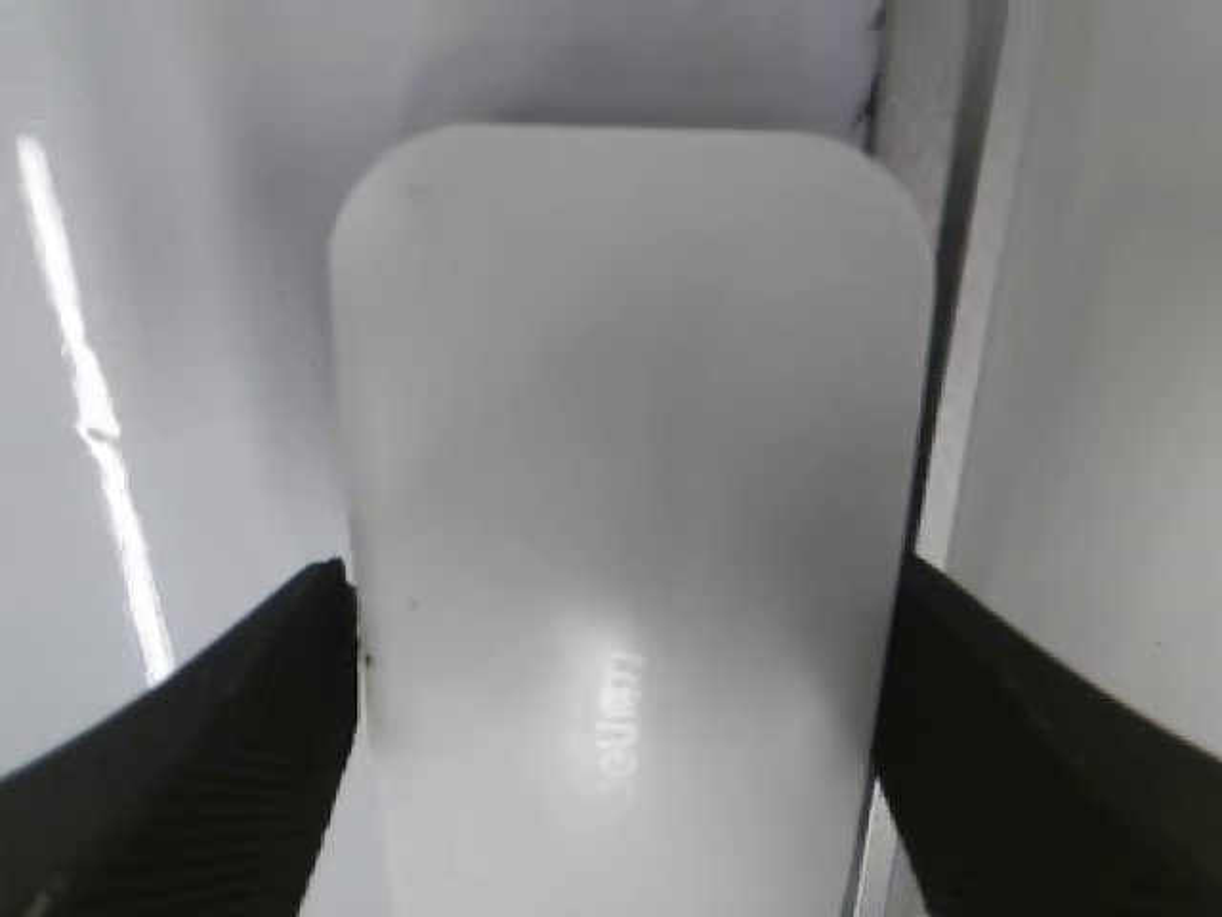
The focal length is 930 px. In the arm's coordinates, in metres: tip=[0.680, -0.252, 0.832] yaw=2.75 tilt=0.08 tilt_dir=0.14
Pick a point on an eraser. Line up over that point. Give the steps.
Eraser: at (623, 595)
Spot straight below the gripper: (606, 620)
Gap right in the image: about 0.002 m
Gap up in the image: about 0.013 m
Image right, in the arm's axes = (cos(yaw), sin(yaw)) = (cos(2.75), sin(2.75)) = (-0.924, 0.382)
Image up, in the arm's axes = (-sin(yaw), cos(yaw)) = (-0.382, -0.924)
Move = gap right * image right + gap up * image up = 0.002 * (-0.924, 0.382) + 0.013 * (-0.382, -0.924) = (-0.007, -0.011) m
Goal = tip + move = (0.680, -0.252) + (-0.007, -0.011) = (0.673, -0.263) m
Length of the move = sqrt((-0.007)^2 + (-0.011)^2) = 0.013 m
Already lined up (within 0.02 m)? 0.013 < 0.02, so yes
